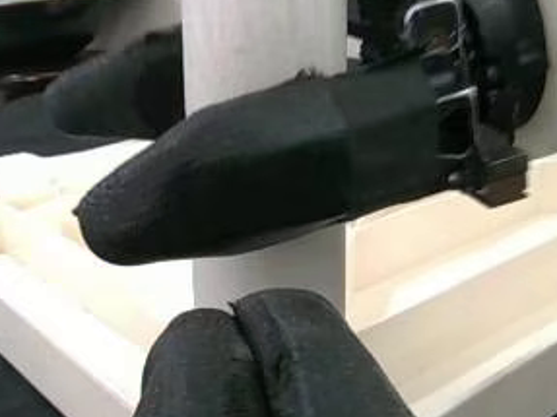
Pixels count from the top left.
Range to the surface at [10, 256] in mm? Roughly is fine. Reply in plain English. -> The distance between the lens and the surface at [10, 256] is 372mm.
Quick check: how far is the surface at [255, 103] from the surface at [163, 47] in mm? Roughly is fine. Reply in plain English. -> A straight line from the surface at [255, 103] to the surface at [163, 47] would be 61mm long.
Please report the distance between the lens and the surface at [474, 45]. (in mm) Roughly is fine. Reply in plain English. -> In this image, the depth of the surface at [474, 45] is roughly 168mm.
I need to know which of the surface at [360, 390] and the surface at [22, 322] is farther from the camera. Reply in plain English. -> For the surface at [360, 390] versus the surface at [22, 322], the deeper object is the surface at [22, 322].
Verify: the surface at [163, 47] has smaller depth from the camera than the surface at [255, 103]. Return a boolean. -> false
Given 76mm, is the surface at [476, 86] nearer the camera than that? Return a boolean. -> false
